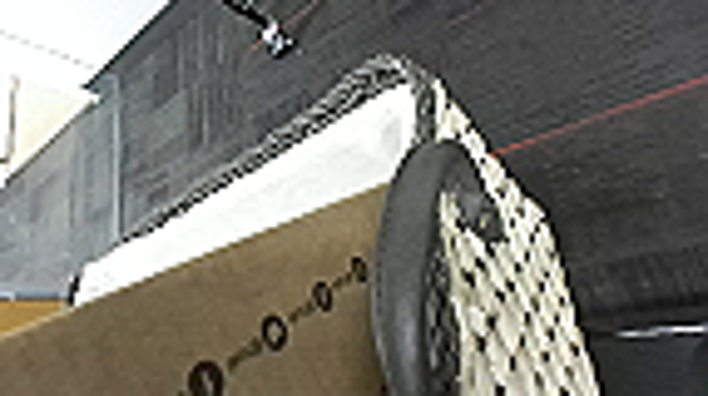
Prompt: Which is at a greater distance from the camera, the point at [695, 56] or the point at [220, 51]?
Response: The point at [220, 51].

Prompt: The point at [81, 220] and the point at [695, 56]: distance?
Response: 2.30 metres.

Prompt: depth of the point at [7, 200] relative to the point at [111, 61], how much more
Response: 0.96 metres.

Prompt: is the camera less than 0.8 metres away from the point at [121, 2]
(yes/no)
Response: No.

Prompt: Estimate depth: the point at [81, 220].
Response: 2.03 metres.

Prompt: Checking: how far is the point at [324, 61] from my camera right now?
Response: 1.20 metres.

